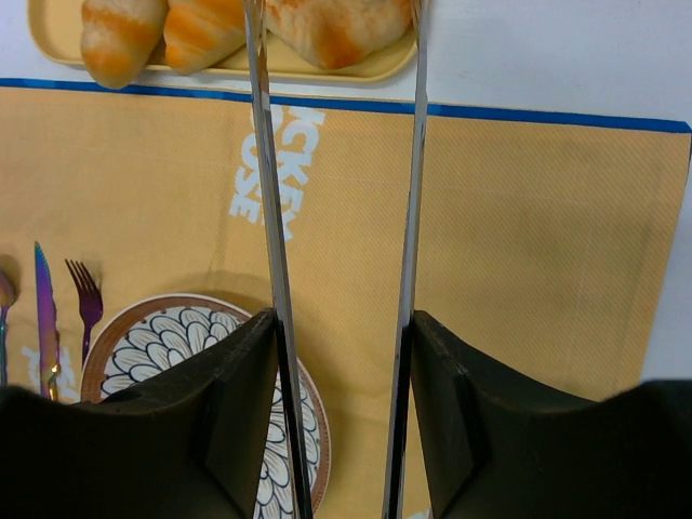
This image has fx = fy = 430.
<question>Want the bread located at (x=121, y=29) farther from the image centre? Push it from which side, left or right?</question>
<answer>Right.</answer>
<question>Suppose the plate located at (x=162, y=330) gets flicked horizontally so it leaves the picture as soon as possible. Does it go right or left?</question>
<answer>Left.</answer>
